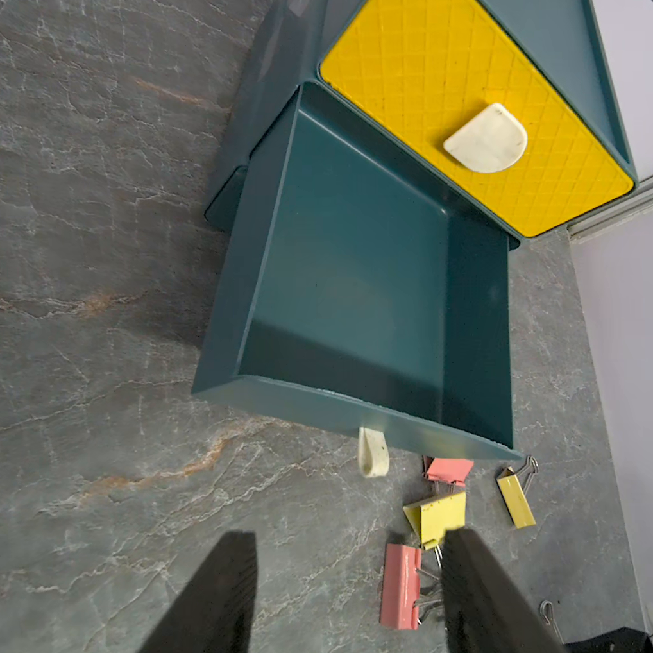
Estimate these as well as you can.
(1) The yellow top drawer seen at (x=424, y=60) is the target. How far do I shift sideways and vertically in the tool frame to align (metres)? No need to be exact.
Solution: Right 0.04m / up 0.09m.
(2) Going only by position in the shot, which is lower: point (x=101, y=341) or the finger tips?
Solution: The finger tips.
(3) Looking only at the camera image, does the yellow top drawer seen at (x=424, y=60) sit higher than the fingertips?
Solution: Yes.
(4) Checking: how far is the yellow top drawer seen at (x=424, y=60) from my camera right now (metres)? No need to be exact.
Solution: 0.20m.
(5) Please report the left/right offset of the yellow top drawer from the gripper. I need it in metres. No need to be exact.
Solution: Right 0.04m.
